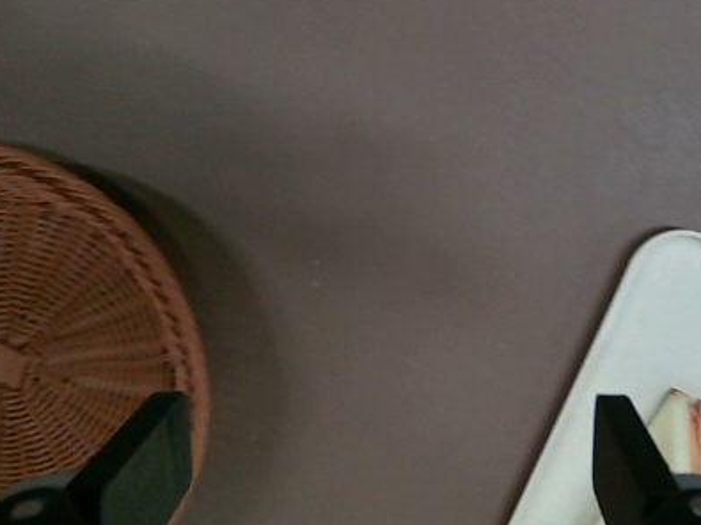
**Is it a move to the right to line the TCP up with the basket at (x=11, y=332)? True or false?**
False

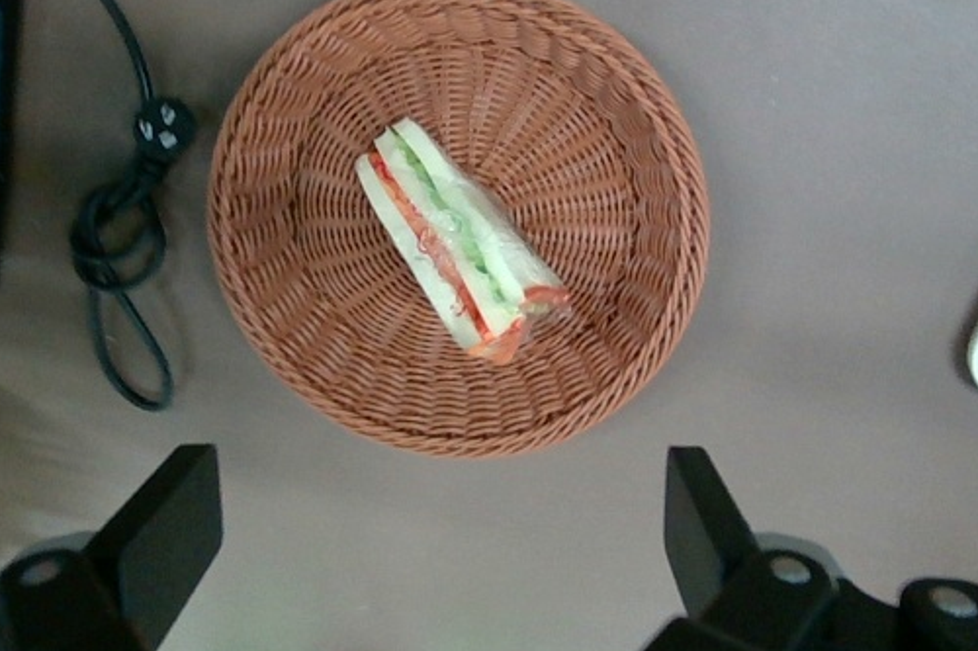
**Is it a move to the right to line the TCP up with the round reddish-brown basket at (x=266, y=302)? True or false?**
False

